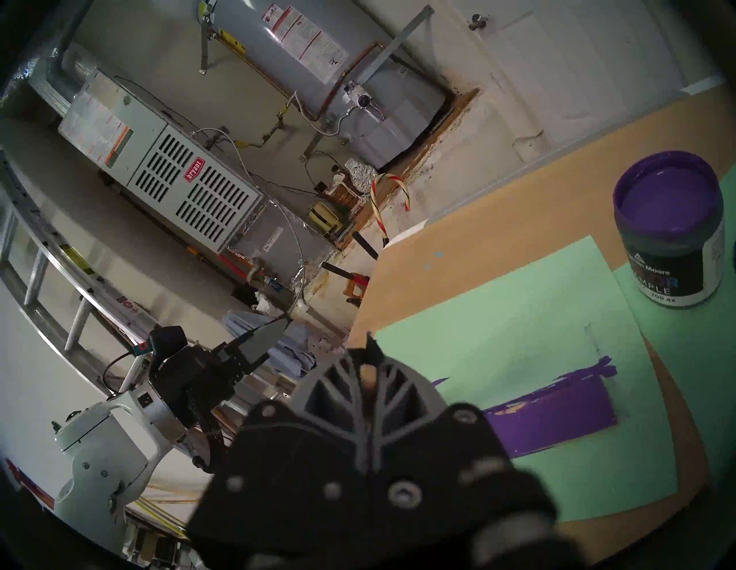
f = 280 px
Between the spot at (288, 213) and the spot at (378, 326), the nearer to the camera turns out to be the spot at (378, 326).
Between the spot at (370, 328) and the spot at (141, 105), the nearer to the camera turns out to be the spot at (370, 328).
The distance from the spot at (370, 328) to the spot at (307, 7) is 63.1 inches.
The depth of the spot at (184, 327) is 51.5 inches.
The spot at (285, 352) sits 45.1 inches from the camera.
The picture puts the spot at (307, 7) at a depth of 45.0 inches.
